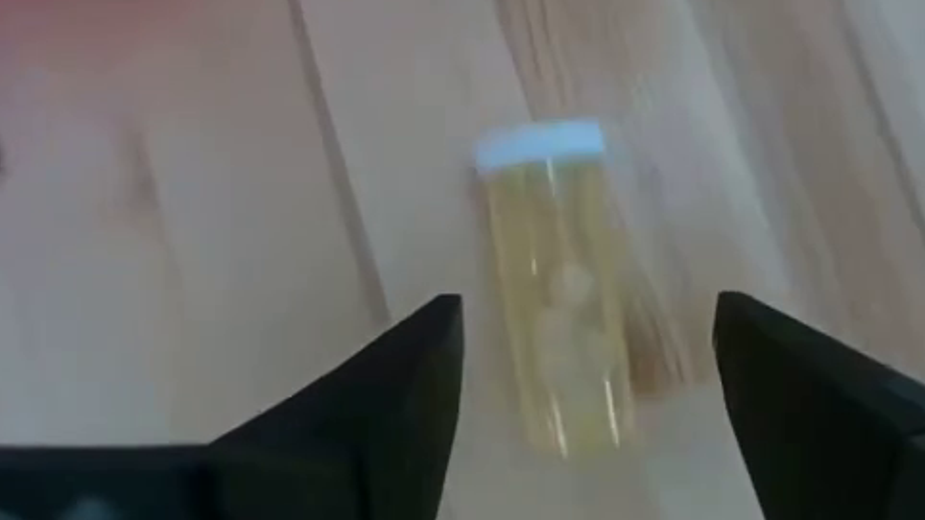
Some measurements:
(1) Move the jaws to point at the white cap: how far each way?
Solution: 0.003 m left, 0.020 m up
(2) Is the medicine bottle positioned less than 0.058 m from the arm's fingertips?
a: Yes
b: No
Solution: a
(3) how far forward must the claw go to be level with the white cap
a: 0.024 m
b: 0.041 m
Solution: b
